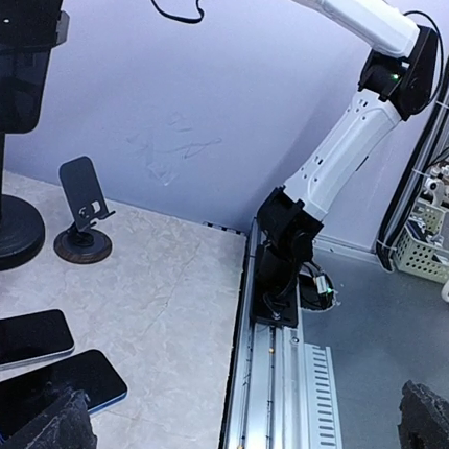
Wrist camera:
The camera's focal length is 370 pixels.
Query: Compared with the jaws, is the phone at pixel (x=4, y=344) on the left or the right?
Result: My answer: left.
Query: In this picture, how far from the camera is the phone at pixel (x=4, y=344)? Roughly is fine.
Result: Close to 0.34 metres.
